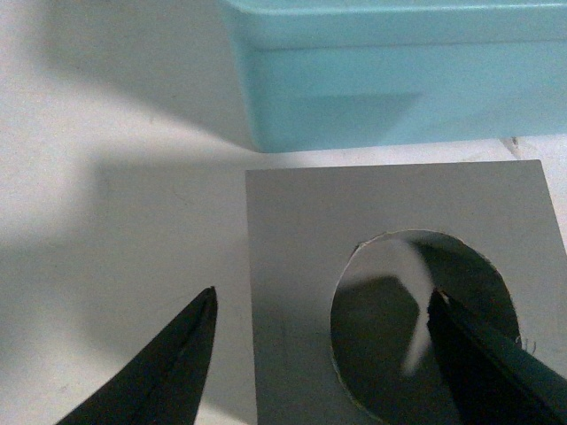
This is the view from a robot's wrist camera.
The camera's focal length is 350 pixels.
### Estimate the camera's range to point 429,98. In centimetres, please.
14.2

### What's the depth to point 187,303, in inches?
6.6

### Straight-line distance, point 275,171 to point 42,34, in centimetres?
18.9

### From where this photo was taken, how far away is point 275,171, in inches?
3.9

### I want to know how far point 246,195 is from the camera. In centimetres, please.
9.8

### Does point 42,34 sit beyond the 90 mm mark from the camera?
Yes.

